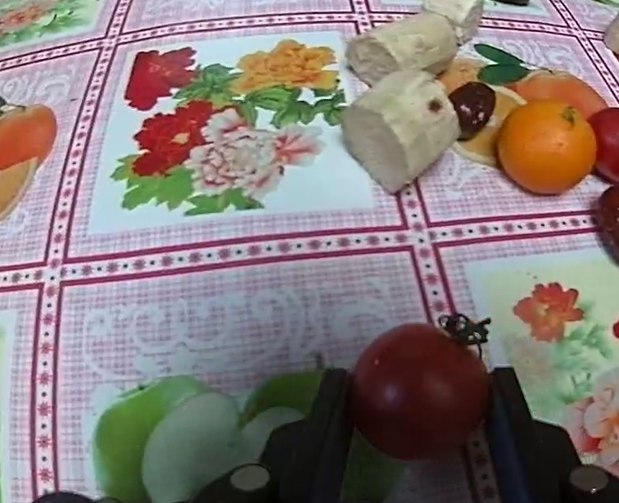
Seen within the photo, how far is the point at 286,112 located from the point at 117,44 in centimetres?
9.9

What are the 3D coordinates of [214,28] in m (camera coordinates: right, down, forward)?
(-0.048, -0.102, 0.216)

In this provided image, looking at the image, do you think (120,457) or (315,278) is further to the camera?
(315,278)

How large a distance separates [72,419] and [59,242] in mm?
59

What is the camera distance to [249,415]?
13.0 centimetres

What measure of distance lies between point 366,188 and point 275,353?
65 mm

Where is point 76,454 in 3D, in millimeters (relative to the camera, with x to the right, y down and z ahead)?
(-68, 55, 123)

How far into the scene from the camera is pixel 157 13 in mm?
223

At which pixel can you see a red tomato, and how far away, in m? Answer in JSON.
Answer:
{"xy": [419, 390], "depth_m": 0.100}

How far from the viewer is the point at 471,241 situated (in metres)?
0.16

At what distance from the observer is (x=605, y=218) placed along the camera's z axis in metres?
0.15

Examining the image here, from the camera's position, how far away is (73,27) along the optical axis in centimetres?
22.2

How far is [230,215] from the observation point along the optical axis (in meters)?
0.16

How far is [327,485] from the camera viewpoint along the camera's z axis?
0.09m

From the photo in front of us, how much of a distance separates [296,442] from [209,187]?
99mm

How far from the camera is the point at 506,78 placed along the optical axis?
20.3 cm

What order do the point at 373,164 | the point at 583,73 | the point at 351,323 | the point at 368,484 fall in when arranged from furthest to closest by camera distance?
the point at 583,73 → the point at 373,164 → the point at 351,323 → the point at 368,484

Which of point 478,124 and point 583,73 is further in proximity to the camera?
point 583,73
